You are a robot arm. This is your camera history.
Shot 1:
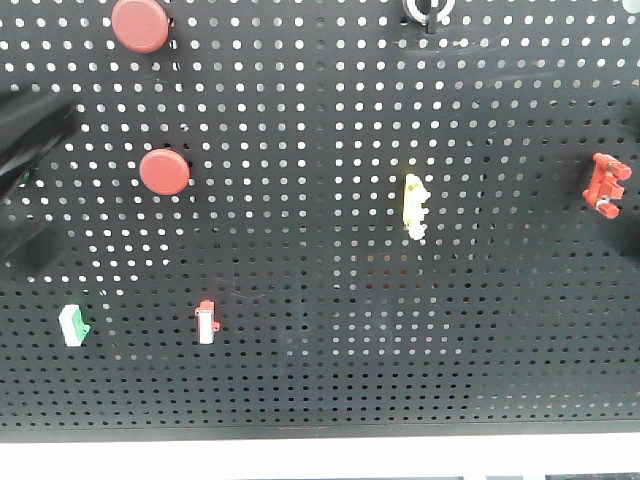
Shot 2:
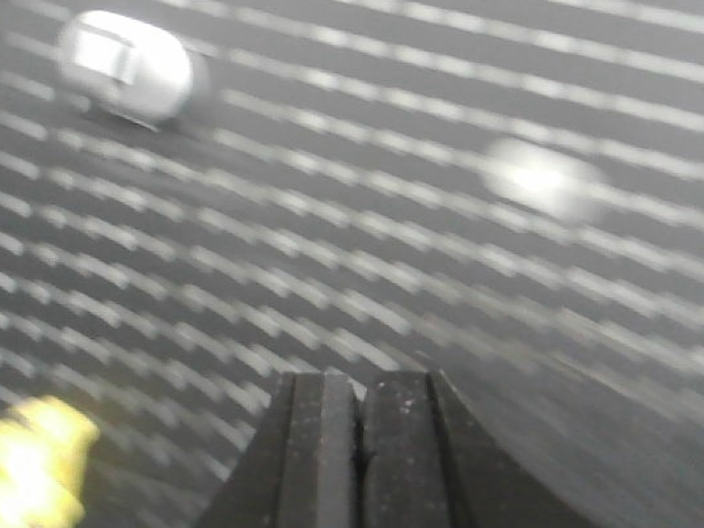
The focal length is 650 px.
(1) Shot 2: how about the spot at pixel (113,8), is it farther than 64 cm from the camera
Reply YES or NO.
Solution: NO.
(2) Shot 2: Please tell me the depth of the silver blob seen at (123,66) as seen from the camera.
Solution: Around 22.2 cm.
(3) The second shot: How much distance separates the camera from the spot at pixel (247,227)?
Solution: Around 25.5 cm.
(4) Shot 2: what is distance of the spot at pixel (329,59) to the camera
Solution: Around 24.3 cm.
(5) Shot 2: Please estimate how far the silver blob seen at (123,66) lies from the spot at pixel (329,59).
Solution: Around 7.3 cm.
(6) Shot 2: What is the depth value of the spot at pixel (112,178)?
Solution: Around 26.6 cm.
